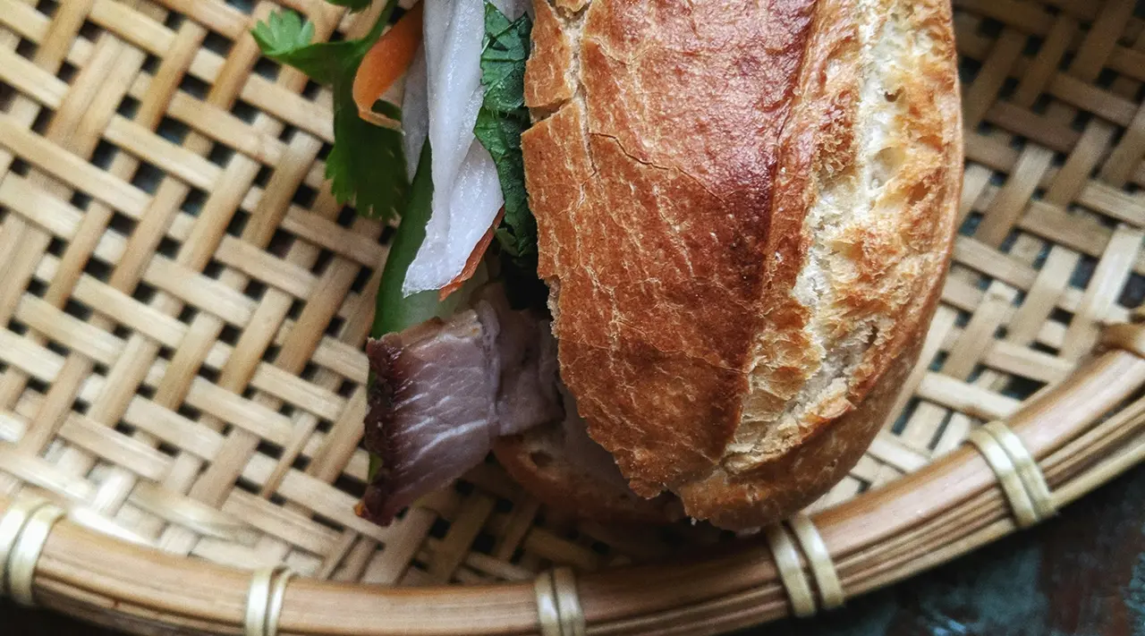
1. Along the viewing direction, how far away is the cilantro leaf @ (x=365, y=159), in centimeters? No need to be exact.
24
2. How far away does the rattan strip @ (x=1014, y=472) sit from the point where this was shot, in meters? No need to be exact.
0.23
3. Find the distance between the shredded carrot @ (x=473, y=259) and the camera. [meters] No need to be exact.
0.22
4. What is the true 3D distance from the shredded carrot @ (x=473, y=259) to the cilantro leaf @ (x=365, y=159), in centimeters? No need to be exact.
4
